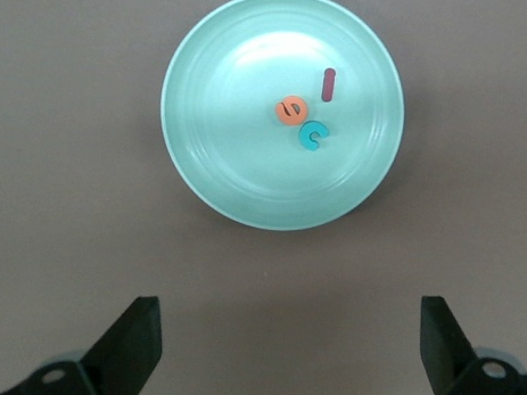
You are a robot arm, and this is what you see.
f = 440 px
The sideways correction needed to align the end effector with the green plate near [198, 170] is 9 cm to the left.
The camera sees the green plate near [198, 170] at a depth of 38 cm.
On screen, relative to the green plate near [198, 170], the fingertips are lower.
